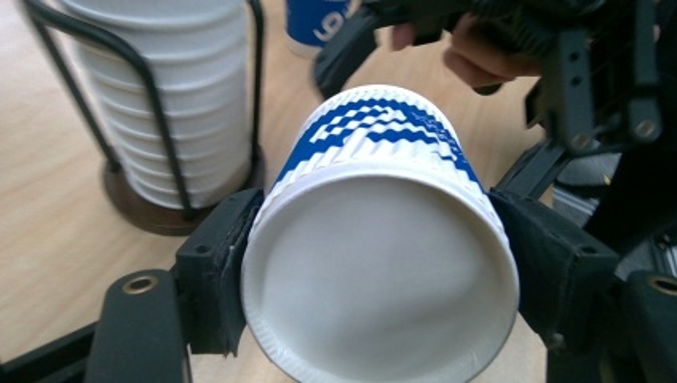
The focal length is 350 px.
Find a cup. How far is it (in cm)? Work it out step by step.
Pixel: (379, 278)
Edge pixels: (249, 233), (503, 233)
Apparent size = 503 - 249 = 254 px
Physical size ~ 5.0 cm
Depth = focal length * physical size / apparent size = 350 * 5.0 / 254 = 6.9 cm
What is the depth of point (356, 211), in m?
0.068
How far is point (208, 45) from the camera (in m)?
0.149
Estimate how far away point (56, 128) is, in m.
0.256
